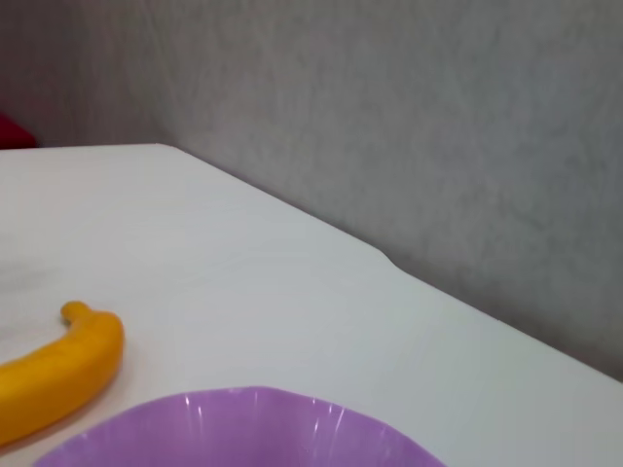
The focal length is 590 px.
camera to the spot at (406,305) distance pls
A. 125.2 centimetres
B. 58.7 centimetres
B. 58.7 centimetres

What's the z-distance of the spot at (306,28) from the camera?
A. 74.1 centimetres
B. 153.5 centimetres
A. 74.1 centimetres

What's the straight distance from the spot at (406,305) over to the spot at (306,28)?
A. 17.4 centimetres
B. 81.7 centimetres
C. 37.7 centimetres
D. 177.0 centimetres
C. 37.7 centimetres

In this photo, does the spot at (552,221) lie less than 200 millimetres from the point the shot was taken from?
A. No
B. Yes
A. No

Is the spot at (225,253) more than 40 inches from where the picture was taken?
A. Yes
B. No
B. No

